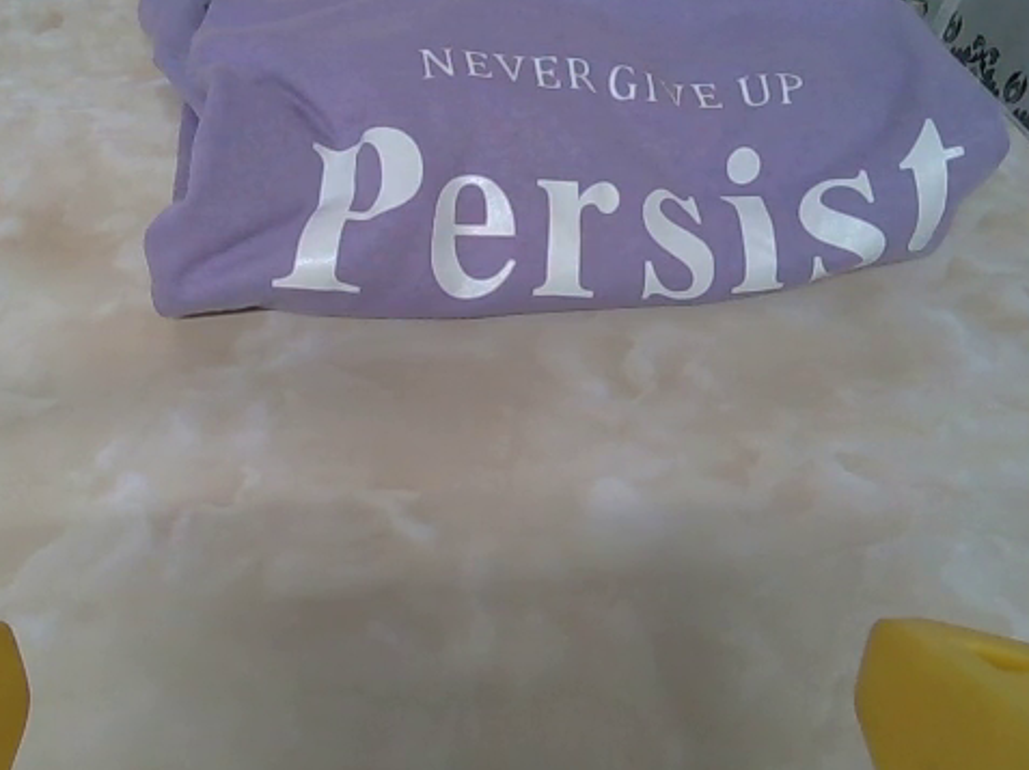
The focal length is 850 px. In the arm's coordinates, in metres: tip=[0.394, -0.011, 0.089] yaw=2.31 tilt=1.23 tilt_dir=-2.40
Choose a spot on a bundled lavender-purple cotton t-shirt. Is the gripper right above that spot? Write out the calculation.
Bundled lavender-purple cotton t-shirt: pixel (570, 141)
Where the gripper would land: below the picture
Gap right in the picture ≈ 0.036 m
Gap up in the picture ≈ 0.162 m
Picture right, in the arm's axes = (cos(yaw), sin(yaw)) = (cos(2.31), sin(2.31)) = (-0.674, 0.739)
Picture up, in the arm's axes = (-sin(yaw), cos(yaw)) = (-0.739, -0.674)
Move = gap right × picture right + gap up × picture up = 0.036 × (-0.674, 0.739) + 0.162 × (-0.739, -0.674) = (-0.144, -0.083) m
New position = tip + move = (0.394, -0.011) + (-0.144, -0.083) = (0.250, -0.094) m
Length of the move = √((-0.144)² + (-0.083)²) = 0.166 m
Lined up (within 0.02 m)? 0.166 ≥ 0.02, so no
